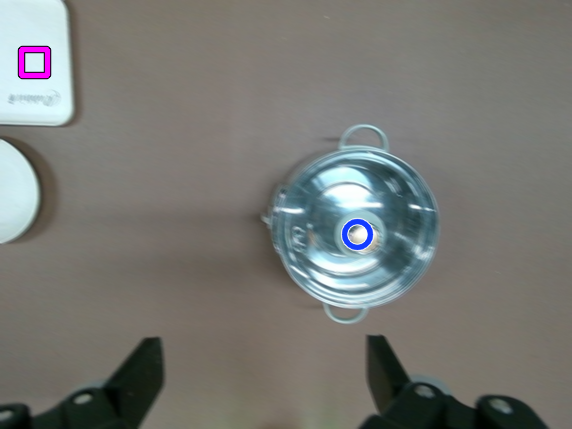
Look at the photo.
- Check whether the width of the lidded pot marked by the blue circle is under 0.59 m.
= yes
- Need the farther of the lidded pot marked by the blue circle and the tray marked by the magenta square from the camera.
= tray
